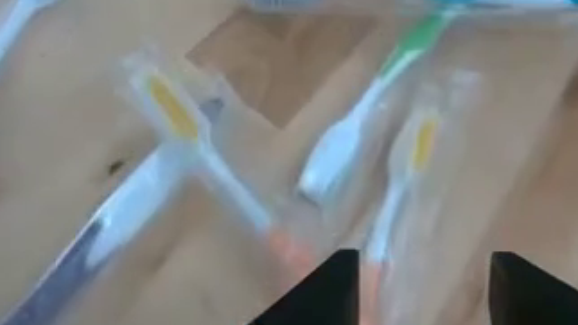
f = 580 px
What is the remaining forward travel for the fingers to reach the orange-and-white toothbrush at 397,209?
10.8cm

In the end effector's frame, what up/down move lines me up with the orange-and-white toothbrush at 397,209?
Down 3.5cm

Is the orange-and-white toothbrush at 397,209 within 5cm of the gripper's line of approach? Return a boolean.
True

